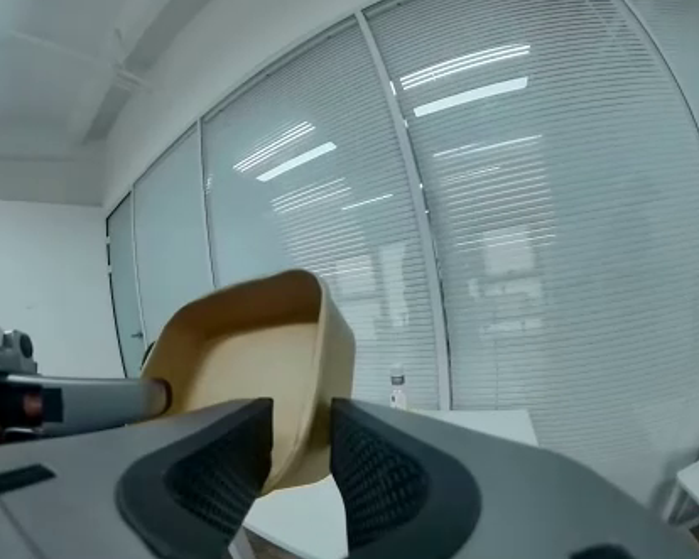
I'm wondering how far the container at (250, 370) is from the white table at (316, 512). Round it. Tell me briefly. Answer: It's about 55 cm.
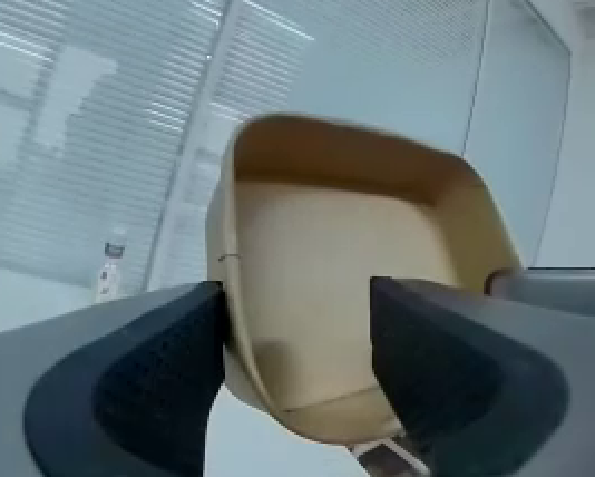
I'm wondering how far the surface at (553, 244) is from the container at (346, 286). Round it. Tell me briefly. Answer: It's about 229 cm.
